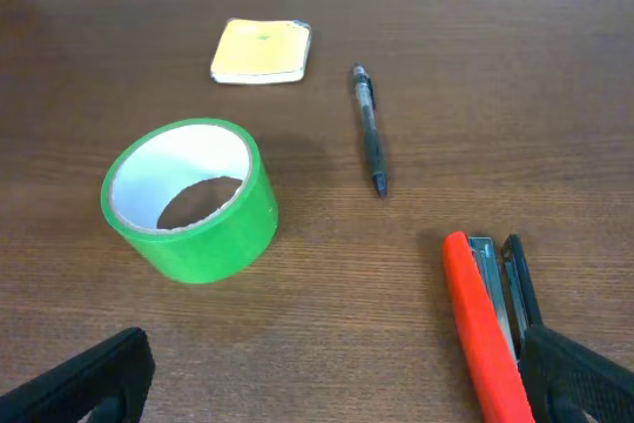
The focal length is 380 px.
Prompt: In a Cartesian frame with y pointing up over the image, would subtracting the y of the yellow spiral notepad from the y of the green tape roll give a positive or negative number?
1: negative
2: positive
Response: 1: negative

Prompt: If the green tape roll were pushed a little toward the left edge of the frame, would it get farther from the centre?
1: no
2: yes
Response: 2: yes

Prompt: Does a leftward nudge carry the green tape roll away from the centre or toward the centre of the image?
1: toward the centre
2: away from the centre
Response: 2: away from the centre

